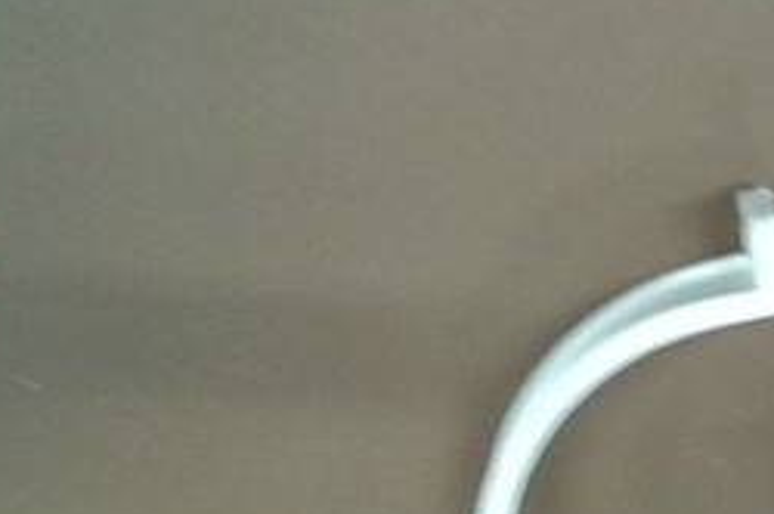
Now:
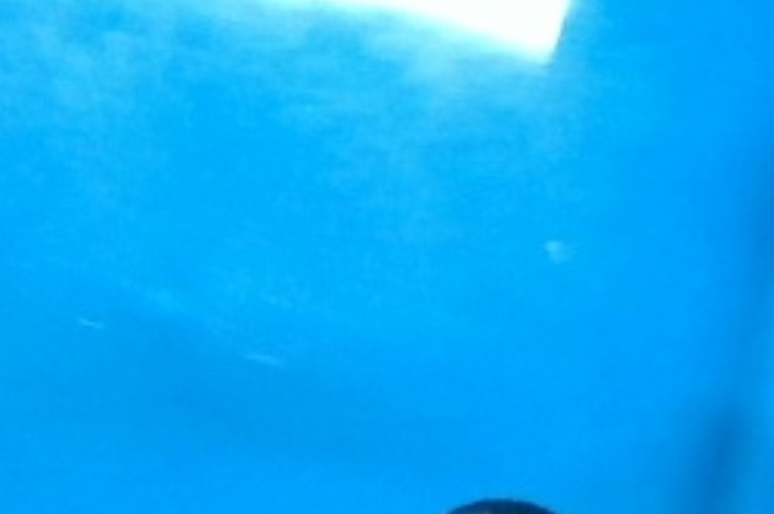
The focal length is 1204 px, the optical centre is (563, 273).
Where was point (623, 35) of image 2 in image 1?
out of view
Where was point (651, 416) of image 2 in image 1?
out of view
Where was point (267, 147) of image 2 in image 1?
out of view
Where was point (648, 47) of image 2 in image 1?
out of view
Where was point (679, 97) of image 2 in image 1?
out of view
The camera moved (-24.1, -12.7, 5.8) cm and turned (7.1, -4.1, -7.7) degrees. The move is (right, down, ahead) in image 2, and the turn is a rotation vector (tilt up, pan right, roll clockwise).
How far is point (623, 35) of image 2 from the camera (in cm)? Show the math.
In image 1: out of view, so can't triangulate
Depth ≈ 26.3 cm
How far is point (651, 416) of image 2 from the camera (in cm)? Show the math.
In image 1: out of view, so can't triangulate
Depth ≈ 27.4 cm
